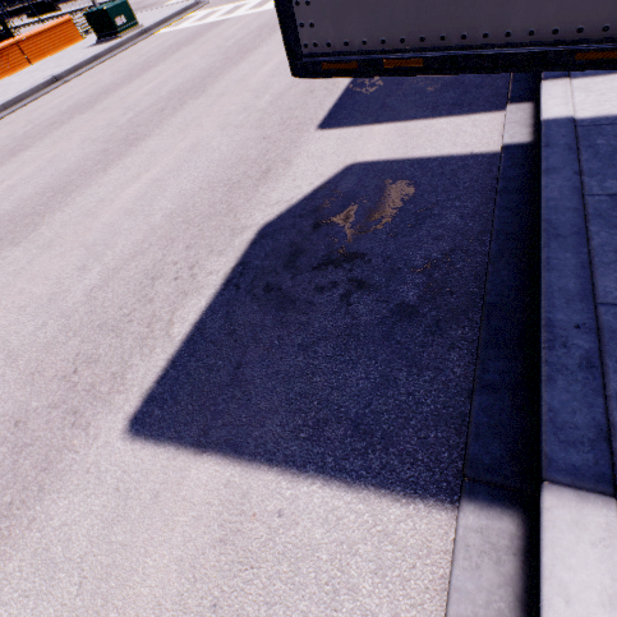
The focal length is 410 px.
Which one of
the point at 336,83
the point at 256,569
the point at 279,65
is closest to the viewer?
the point at 256,569

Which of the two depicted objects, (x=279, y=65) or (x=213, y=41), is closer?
(x=279, y=65)

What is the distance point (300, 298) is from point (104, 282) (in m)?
2.61

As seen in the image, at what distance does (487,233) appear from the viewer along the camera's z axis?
12.1 feet

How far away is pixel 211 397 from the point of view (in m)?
3.44

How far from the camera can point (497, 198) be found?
3.87 metres

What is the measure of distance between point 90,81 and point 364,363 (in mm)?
15215

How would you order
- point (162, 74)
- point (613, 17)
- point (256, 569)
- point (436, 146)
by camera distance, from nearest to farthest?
point (613, 17), point (256, 569), point (436, 146), point (162, 74)

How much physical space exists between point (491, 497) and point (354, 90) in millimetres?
6868

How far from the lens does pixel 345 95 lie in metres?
6.95

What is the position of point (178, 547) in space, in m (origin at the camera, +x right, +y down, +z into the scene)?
(-0.79, 1.46, 2.75)

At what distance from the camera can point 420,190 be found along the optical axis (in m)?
4.44

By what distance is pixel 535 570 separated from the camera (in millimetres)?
2014

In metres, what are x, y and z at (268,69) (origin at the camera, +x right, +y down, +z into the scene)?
(-0.90, -5.61, 9.26)

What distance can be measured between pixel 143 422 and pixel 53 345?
175 cm

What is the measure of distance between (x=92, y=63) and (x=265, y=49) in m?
8.81

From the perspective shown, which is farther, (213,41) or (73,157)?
(213,41)

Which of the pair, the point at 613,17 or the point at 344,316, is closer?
the point at 613,17

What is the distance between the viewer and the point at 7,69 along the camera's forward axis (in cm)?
1721

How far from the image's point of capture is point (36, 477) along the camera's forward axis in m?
3.47

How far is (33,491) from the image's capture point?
11.1 ft

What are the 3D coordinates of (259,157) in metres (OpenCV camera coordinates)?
(-0.72, -2.33, 6.19)

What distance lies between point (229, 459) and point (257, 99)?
731 cm
